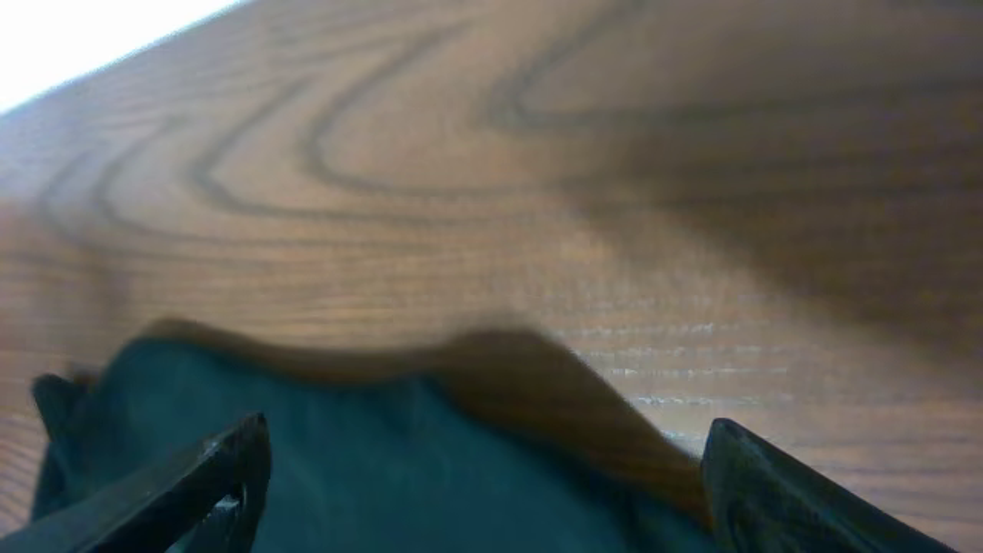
How big is the sideways gap from the hand to the dark fabric at x=401, y=478, and which way? Answer: Best guess: 0.033 m left.
I want to know how far the dark fabric at x=401, y=478 is from the camera. Answer: Somewhere near 0.191 m.
